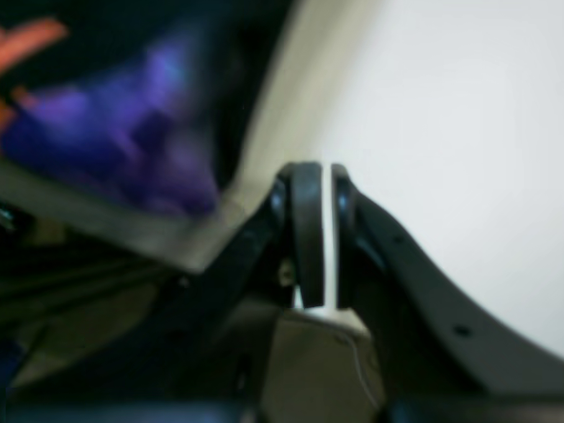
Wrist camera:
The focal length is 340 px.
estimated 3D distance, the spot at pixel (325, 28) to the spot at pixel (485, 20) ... 7.4 cm.
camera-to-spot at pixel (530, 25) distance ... 14.4 cm.
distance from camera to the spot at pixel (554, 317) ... 14.0 cm.
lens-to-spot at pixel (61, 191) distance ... 15.2 cm.
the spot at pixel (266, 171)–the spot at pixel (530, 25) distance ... 13.9 cm.
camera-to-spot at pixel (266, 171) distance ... 15.1 cm.
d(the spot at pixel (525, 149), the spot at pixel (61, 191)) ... 20.2 cm.
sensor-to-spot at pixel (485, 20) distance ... 14.5 cm.
